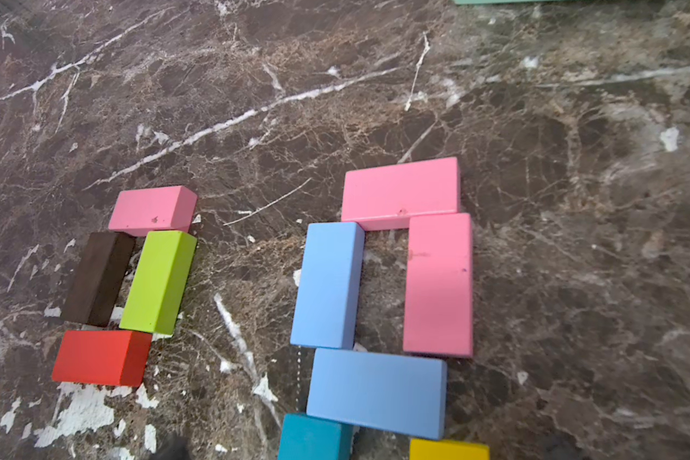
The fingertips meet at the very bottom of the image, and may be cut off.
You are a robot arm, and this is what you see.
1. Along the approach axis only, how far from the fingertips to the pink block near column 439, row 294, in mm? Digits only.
76
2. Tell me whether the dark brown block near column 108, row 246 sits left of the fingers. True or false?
true
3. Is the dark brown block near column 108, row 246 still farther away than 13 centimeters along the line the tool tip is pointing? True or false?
true
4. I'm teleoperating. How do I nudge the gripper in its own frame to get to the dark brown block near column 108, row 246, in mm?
left by 179 / down by 24 / forward by 164
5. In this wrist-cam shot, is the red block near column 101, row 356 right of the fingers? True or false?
false
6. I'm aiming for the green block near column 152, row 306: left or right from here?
left
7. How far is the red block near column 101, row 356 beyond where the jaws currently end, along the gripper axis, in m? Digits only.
0.108
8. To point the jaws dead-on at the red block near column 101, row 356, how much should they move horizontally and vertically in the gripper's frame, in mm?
left by 161 / down by 66
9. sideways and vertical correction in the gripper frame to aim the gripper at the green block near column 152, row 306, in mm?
left by 130 / down by 40
